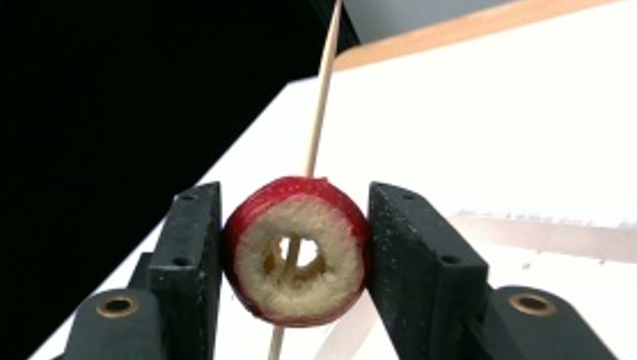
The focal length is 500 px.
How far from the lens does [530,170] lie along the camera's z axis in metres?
0.282

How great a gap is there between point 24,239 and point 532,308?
127.4 cm

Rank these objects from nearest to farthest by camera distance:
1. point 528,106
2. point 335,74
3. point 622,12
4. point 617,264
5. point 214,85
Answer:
point 617,264
point 528,106
point 622,12
point 335,74
point 214,85

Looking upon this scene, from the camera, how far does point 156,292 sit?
69mm

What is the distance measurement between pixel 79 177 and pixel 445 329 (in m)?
1.272

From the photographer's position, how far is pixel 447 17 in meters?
1.679

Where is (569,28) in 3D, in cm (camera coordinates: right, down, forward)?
(17.1, -10.4, 37.0)

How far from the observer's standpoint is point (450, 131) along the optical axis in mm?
353

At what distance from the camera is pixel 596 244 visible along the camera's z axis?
0.700 feet

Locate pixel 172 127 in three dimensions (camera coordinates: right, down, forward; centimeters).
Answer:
(-40.4, -14.6, 134.6)

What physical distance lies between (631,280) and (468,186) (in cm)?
10.7

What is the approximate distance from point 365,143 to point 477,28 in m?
0.181

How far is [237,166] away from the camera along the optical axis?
527mm

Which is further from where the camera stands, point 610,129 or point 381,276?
point 610,129

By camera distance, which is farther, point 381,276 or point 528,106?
point 528,106

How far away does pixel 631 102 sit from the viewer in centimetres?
28.2

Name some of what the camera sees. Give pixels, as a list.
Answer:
- cored red fruit (296, 251)

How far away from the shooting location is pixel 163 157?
1.331 metres
